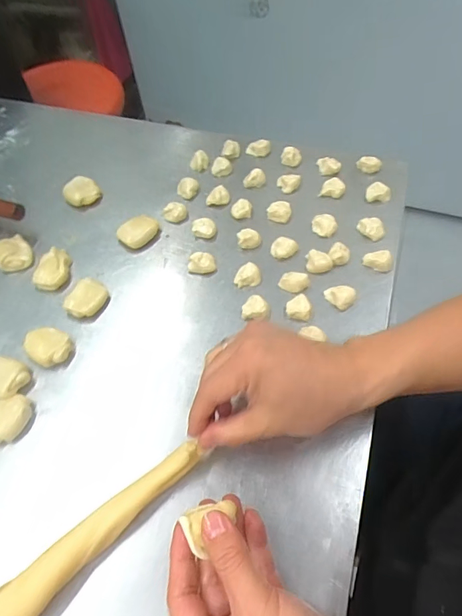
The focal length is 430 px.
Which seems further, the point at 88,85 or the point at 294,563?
the point at 88,85

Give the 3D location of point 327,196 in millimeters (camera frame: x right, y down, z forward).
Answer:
(119, -137, 523)

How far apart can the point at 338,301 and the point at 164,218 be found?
0.229 meters

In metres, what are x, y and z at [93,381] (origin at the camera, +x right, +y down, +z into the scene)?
(-0.133, 0.071, 0.410)

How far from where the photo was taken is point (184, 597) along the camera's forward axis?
0.880 feet

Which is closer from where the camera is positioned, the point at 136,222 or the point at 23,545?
the point at 23,545

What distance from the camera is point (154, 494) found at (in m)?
0.337

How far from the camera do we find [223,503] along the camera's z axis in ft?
0.937

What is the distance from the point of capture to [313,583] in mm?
310

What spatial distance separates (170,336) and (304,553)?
0.223 metres

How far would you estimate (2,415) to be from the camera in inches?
14.88

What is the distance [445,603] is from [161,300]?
339mm

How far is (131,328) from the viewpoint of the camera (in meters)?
0.441

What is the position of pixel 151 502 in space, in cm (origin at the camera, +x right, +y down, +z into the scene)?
(-6.3, 15.5, 34.0)

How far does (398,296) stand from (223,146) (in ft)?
4.318

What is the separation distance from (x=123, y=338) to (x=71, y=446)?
0.113 m

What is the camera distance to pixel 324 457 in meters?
0.357

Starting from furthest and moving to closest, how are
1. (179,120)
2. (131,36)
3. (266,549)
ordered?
(179,120) → (131,36) → (266,549)

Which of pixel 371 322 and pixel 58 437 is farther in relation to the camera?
pixel 371 322

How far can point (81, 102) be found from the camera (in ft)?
3.881

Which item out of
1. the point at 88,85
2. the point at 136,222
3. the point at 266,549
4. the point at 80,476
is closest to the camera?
the point at 266,549

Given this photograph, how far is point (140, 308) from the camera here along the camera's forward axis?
454 mm

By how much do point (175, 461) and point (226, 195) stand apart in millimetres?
320
